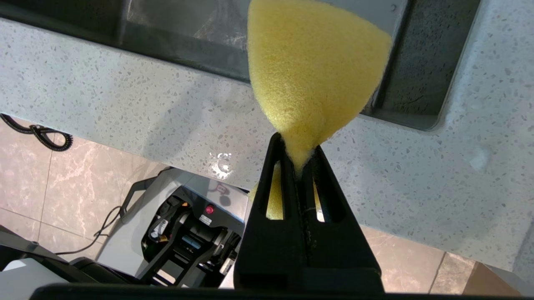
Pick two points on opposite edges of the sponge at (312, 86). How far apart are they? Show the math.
Physical size ≈ 5.1 cm
Edge pixels: (252, 86), (376, 86)
Apparent size = 376 - 252 = 124 px
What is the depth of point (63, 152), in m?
1.332
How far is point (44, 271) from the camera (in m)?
0.347
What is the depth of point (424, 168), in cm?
24.9
